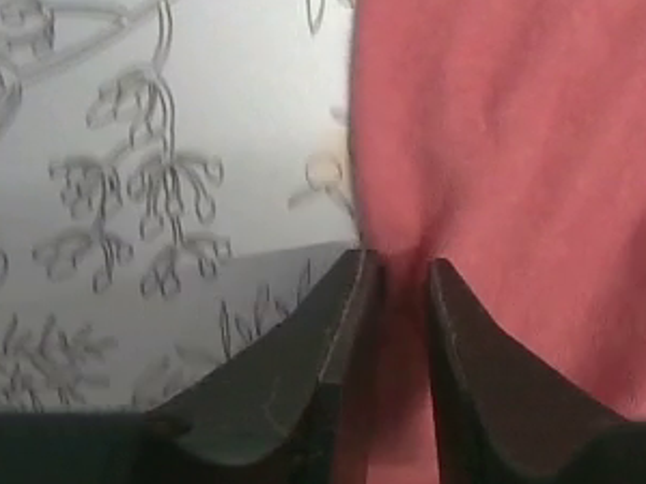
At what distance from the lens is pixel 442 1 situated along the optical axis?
0.146 metres

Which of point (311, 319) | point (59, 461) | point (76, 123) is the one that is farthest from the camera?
point (76, 123)

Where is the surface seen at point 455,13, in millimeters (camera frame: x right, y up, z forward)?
(24, 41, 147)

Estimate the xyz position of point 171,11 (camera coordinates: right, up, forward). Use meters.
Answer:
(-0.025, 0.038, 0.138)

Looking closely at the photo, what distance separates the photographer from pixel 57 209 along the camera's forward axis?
14.1cm

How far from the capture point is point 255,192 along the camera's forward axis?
147mm

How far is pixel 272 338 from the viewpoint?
0.104m

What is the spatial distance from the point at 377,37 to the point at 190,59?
0.032 metres

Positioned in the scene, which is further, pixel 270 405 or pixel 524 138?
pixel 524 138

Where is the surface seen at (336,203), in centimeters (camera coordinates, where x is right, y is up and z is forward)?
(0.3, 0.7, 15.1)

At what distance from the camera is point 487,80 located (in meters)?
0.151

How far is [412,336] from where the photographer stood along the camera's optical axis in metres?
0.158

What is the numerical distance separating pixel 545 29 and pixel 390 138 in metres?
0.036

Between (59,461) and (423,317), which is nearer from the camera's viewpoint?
(59,461)

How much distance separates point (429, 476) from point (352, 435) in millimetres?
59

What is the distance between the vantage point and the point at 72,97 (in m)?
0.138

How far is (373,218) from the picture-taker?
15.1cm

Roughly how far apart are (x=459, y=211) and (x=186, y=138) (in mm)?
51

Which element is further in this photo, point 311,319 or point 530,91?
point 530,91

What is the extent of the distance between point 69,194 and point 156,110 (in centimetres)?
1.9

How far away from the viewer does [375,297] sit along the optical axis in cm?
14.0

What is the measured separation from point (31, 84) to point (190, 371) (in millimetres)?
55

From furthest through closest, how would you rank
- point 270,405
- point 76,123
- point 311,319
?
point 76,123
point 311,319
point 270,405
